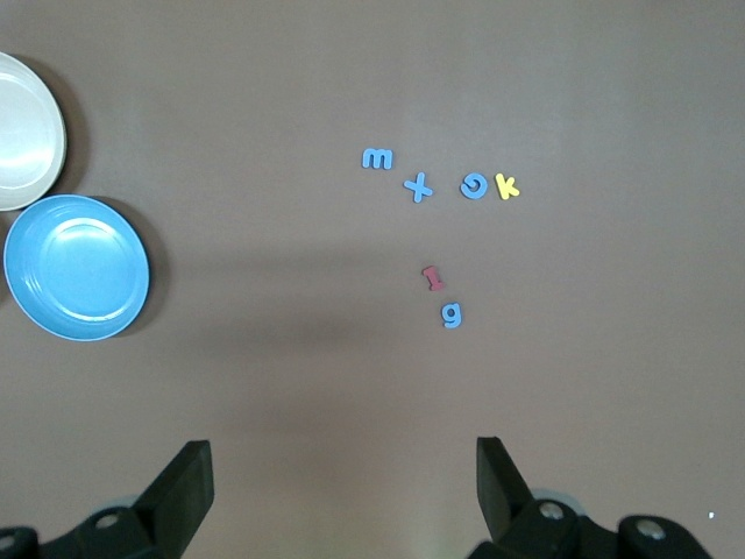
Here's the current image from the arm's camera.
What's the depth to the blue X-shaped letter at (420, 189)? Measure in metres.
Looks like 0.575 m.
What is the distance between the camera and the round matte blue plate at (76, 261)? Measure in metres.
The depth is 0.614 m.
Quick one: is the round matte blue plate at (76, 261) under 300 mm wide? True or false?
true
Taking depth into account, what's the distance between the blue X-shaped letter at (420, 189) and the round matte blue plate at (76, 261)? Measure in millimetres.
That's roughly 480 mm.
